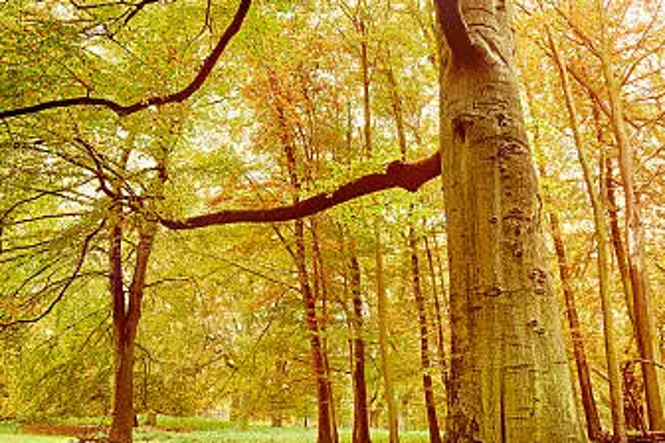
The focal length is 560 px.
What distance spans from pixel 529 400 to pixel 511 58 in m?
3.20

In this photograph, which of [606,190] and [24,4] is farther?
[606,190]

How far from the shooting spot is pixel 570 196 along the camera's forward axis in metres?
13.9

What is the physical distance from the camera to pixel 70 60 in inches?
262

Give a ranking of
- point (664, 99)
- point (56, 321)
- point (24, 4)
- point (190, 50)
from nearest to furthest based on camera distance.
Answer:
point (24, 4) → point (190, 50) → point (56, 321) → point (664, 99)

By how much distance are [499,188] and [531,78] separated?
9.15 m

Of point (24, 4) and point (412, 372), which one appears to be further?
point (412, 372)

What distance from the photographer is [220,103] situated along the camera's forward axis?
12657 millimetres

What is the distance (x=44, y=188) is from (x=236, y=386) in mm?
8762

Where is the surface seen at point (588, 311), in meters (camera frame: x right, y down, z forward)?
(7.30, 2.58, 16.28)

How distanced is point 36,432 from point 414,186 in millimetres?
25268

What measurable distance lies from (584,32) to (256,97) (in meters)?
7.48

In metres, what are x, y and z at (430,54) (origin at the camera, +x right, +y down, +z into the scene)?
(2.20, -3.80, 12.90)

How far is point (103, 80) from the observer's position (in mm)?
7126

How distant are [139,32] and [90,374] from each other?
7.37 metres

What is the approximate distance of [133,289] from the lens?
11414 millimetres

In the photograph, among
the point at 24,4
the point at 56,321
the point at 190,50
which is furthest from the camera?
the point at 56,321

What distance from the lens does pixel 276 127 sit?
1421cm

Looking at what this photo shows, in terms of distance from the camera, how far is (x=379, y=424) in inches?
1394

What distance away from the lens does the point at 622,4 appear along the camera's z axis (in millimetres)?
12098

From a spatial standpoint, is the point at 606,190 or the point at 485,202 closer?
the point at 485,202

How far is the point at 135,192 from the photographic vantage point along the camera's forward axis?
7695 millimetres

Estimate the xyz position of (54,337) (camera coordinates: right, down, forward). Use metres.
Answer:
(-5.51, 2.29, 10.86)
